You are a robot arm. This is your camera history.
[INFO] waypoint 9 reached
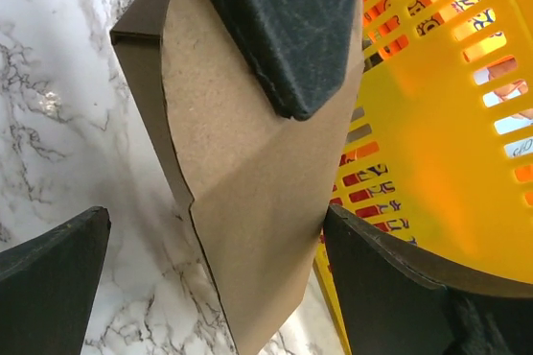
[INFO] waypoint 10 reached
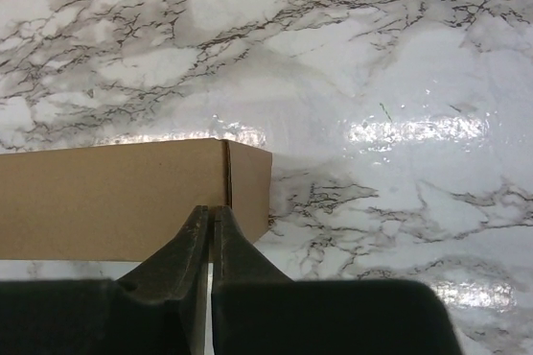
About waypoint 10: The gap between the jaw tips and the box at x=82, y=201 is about 61 mm.
